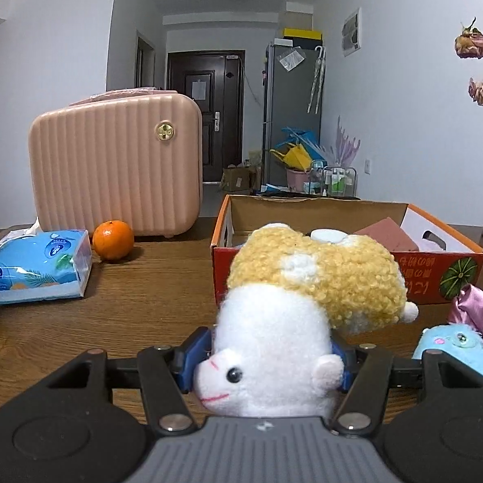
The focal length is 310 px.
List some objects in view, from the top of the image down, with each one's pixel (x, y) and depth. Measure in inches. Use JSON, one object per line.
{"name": "gray refrigerator", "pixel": [287, 93], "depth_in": 106.4}
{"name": "pink suitcase", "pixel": [134, 157], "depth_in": 16.6}
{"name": "yellow watering can", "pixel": [297, 158], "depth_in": 101.7}
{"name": "orange fruit", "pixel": [112, 240], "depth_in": 15.5}

